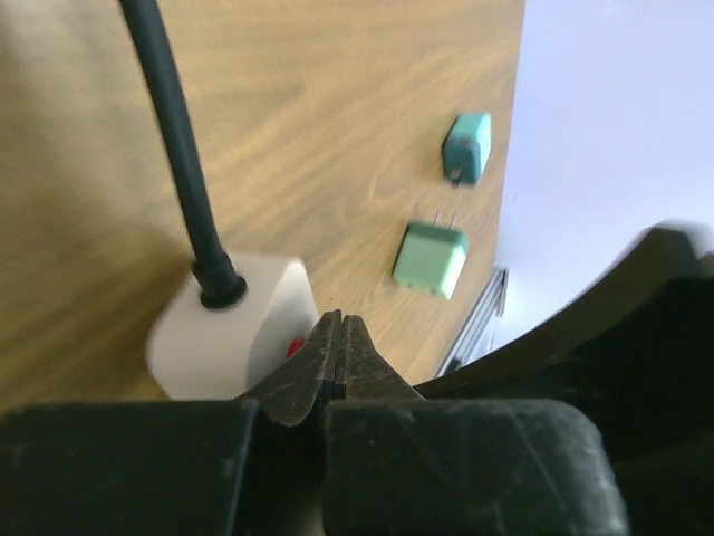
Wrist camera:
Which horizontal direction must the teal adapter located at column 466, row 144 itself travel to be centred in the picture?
Left.
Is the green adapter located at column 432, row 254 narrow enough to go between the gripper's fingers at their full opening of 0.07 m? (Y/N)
Y.
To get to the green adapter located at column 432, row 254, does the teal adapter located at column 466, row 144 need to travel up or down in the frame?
Down.
